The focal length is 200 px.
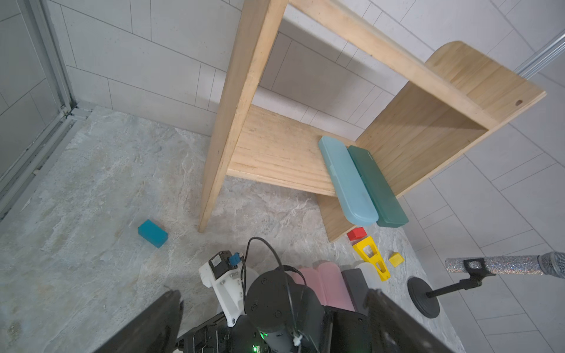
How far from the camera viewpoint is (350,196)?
1.205ft

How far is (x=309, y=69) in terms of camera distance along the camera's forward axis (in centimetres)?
53.4

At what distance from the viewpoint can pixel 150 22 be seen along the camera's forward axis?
1.380ft

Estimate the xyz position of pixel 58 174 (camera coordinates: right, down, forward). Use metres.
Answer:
(-0.425, -0.021, 0.387)

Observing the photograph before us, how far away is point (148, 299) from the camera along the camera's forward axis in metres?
0.342

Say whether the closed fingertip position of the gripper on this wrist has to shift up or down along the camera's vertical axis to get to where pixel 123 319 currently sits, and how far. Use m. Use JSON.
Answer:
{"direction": "down", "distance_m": 0.150}

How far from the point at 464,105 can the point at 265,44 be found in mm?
277

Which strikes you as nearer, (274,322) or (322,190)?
(274,322)

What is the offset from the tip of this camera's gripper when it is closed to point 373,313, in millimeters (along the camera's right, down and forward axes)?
(41, 0, -13)

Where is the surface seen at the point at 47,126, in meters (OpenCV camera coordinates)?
(-0.512, -0.127, 0.446)

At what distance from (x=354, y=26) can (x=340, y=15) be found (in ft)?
0.059

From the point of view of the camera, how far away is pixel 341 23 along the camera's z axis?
0.180 metres

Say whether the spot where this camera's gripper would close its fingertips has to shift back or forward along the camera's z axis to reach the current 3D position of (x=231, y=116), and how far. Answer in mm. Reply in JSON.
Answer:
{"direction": "forward", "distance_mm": 162}

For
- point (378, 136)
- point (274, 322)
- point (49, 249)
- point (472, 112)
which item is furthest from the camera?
point (378, 136)

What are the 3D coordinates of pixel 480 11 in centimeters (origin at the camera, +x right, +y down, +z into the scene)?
(48.6, -38.5, 46.8)

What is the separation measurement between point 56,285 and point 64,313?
0.044 metres

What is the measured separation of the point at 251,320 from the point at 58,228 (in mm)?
388

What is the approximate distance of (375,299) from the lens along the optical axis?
8.2 cm

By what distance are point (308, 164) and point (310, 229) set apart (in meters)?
0.248

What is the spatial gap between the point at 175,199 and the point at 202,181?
82mm

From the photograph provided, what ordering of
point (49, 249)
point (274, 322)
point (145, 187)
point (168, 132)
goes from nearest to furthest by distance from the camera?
point (274, 322)
point (49, 249)
point (145, 187)
point (168, 132)

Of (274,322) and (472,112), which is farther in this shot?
(472,112)

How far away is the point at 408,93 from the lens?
1.423 ft

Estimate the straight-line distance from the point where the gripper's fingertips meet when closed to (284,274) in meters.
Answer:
0.121

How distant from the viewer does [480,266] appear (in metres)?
0.508

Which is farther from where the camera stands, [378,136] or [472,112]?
[378,136]

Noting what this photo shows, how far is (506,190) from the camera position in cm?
59.7
